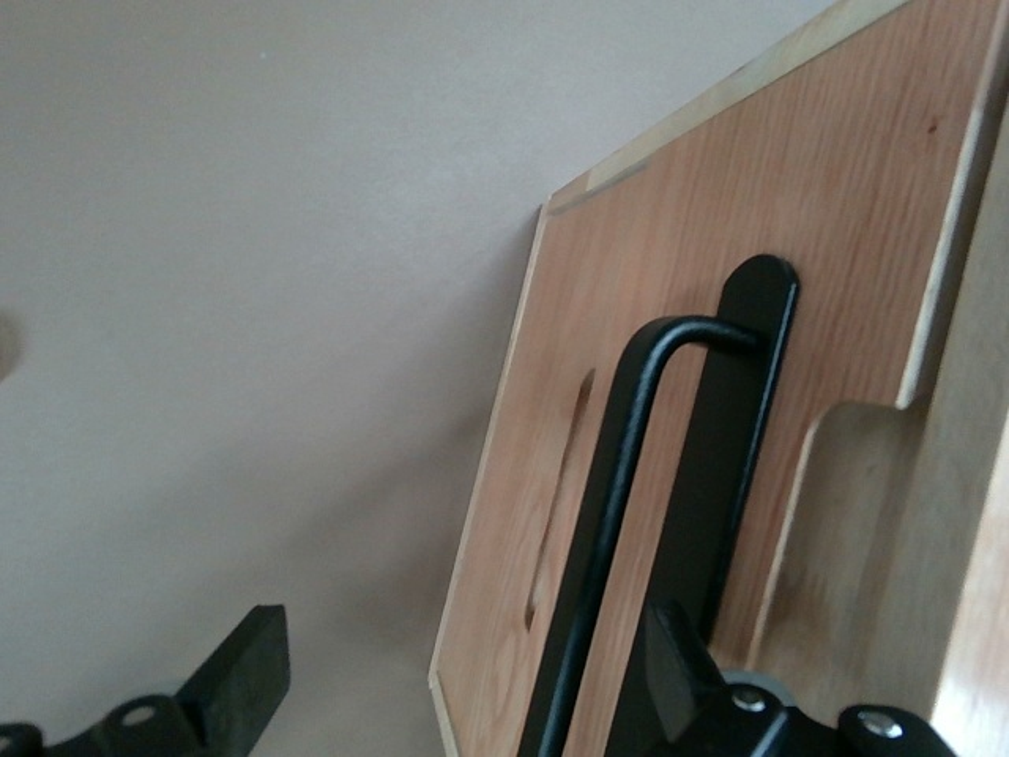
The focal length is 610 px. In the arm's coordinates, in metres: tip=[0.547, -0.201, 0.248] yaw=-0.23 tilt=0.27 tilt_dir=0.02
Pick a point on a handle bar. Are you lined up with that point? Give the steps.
Handle bar: pixel (607, 536)
Going straight down, the gripper lands at: (391, 434)
Offset right in the image ≈ 0.035 m
Offset up in the image ≈ 0.014 m (measured parallel to the ground, though from here the point appears below the landing spot)
Image right, in the arm's axes = (cos(yaw), sin(yaw)) = (cos(-0.23), sin(-0.23)) = (0.974, -0.228)
Image up, in the arm's axes = (-sin(yaw), cos(yaw)) = (0.228, 0.974)
Move = offset right × image right + offset up × image up = 0.035 × (0.974, -0.228) + 0.014 × (0.228, 0.974) = (0.037, 0.006) m
Target = tip + move = (0.547, -0.201) + (0.037, 0.006) = (0.584, -0.195) m
Length of the move = √(0.037² + 0.006²) = 0.037 m
Lined up (within 0.02 m)? 0.037 ≥ 0.02, so no
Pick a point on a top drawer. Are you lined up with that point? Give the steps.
Top drawer: pixel (743, 346)
Going straight down, the gripper lands at: (391, 434)
Offset right in the image ≈ 0.073 m
Offset up in the image ≈ 0.062 m
Image right, in the arm's axes = (cos(yaw), sin(yaw)) = (cos(-0.23), sin(-0.23)) = (0.974, -0.228)
Image up, in the arm's axes = (-sin(yaw), cos(yaw)) = (0.228, 0.974)
Move = offset right × image right + offset up × image up = 0.073 × (0.974, -0.228) + 0.062 × (0.228, 0.974) = (0.085, 0.044) m
Target = tip + move = (0.547, -0.201) + (0.085, 0.044) = (0.632, -0.157) m
Length of the move = √(0.085² + 0.044²) = 0.096 m
Lined up (within 0.02 m)? 0.096 ≥ 0.02, so no
